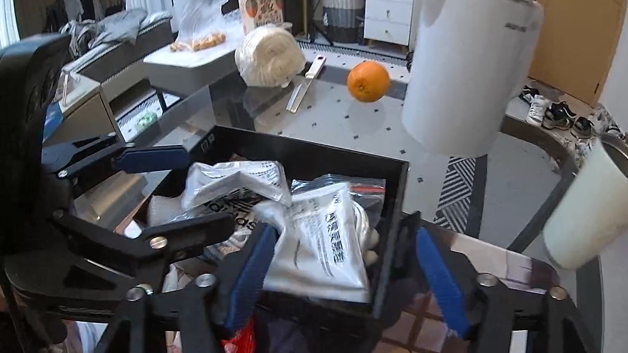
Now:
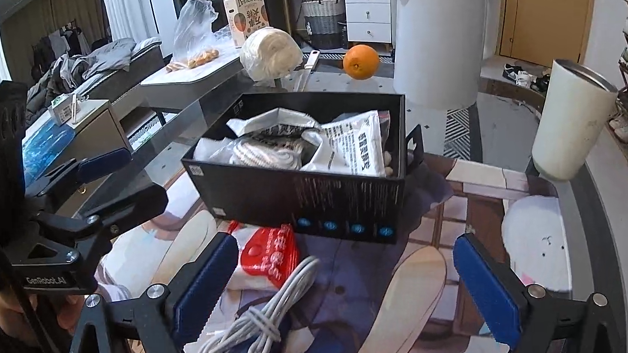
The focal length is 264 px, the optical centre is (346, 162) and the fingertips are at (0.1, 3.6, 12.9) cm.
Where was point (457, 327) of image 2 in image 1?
out of view
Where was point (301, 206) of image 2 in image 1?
[259, 301]
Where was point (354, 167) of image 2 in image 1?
[324, 258]
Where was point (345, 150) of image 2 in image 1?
[310, 235]
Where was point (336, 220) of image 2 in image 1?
[300, 318]
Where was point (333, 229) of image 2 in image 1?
[296, 320]
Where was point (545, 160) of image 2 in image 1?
[556, 248]
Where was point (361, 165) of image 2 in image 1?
[333, 256]
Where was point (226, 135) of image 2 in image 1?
[184, 190]
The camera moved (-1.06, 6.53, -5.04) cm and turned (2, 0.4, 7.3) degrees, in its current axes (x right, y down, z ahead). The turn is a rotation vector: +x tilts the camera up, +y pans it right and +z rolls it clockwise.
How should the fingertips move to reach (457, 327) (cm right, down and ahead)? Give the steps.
Match in image 1: out of view, so can't triangulate
Depth by eye: about 14.4 cm
Right of the camera: about 7.7 cm
Down from the camera: about 11.4 cm
From the fingertips = (right, down, depth) - fingertips = (7.7, 11.4, 14.4) - (0.1, 3.6, 12.9) = (7.6, 7.8, 1.5) cm
Is that point where the fingertips would close? no
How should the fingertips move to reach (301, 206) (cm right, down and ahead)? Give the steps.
Match in image 1: (259, 301)
Lens distortion: too large to triangulate
Depth by eye: about 19.0 cm
Right of the camera = (x - centre x) * depth / focal length = (301 - 346) * 19.0 / 264 = -3.2 cm
Down from the camera = (y - centre y) * depth / focal length = (206 - 162) * 19.0 / 264 = 3.2 cm
From the fingertips = (right, down, depth) - fingertips = (-3.2, 3.2, 19.0) - (0.1, 3.6, 12.9) = (-3.3, -0.4, 6.1) cm
Is that point where the fingertips would close? no
